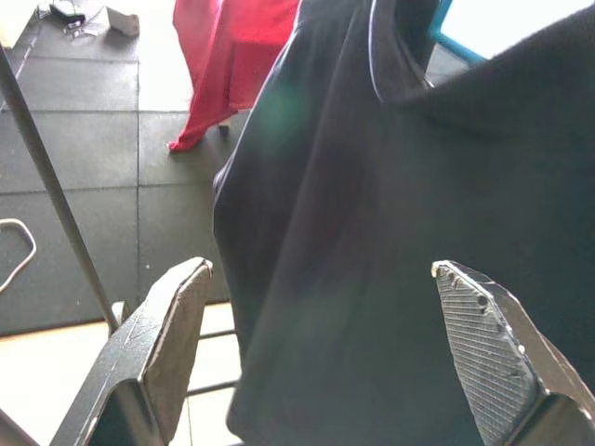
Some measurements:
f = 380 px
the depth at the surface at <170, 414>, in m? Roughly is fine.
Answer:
Approximately 0.08 m.
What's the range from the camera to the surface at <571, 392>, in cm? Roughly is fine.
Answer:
Approximately 6 cm.
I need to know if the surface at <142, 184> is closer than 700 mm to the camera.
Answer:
no
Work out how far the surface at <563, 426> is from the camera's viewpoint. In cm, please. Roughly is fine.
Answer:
It's 7 cm away.
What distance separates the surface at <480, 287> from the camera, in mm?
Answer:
I'd estimate 90 mm.
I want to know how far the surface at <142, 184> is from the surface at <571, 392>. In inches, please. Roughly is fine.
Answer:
Around 45 in, point to point.
